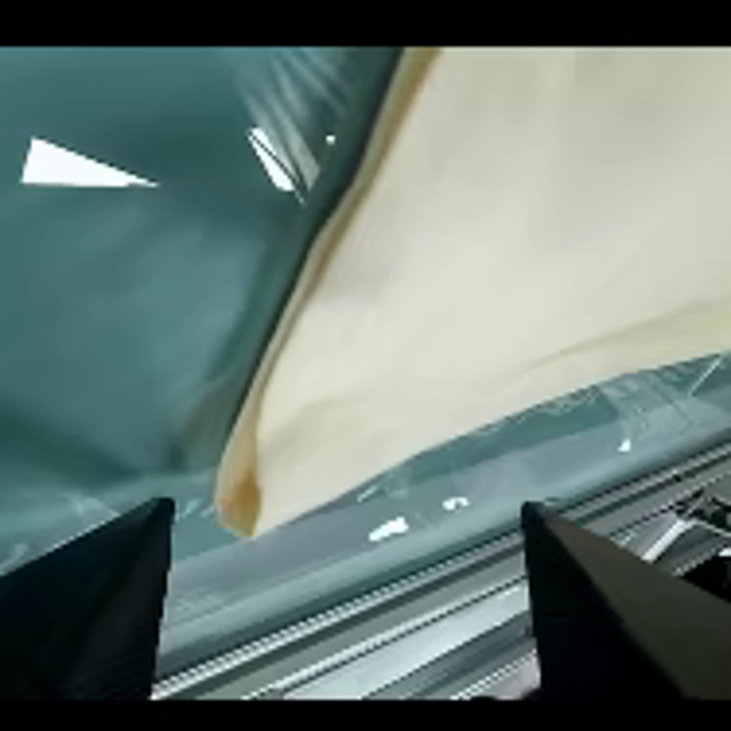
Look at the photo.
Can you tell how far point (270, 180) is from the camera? 5.6 in
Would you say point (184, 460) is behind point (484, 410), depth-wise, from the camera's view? no
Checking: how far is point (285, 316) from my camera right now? 6.6 in
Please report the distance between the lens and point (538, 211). 7.5 in
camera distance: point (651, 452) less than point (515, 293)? no
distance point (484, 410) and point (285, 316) 3.8 in
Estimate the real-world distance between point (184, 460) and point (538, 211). 3.4 in
